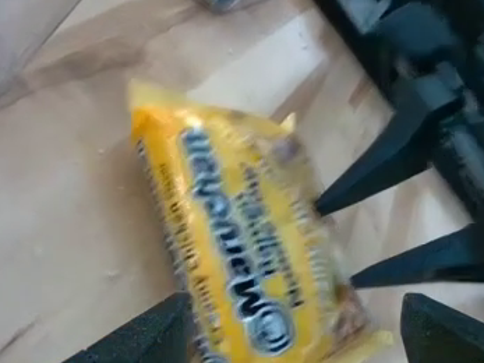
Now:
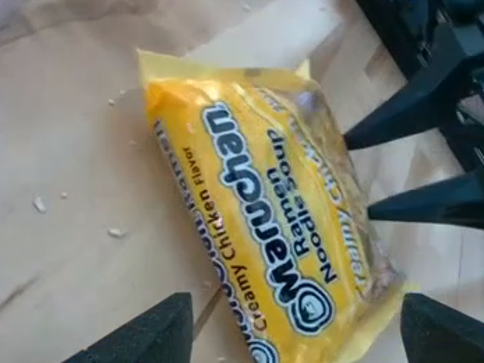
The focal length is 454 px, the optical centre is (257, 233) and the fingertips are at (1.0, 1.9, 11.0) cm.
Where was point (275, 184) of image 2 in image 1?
[245, 208]
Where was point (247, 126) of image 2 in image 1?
[222, 154]
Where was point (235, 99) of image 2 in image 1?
[213, 130]
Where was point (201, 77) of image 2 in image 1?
[183, 107]
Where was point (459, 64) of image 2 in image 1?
[425, 118]
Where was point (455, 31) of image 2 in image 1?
[415, 83]
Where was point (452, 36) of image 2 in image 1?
[413, 90]
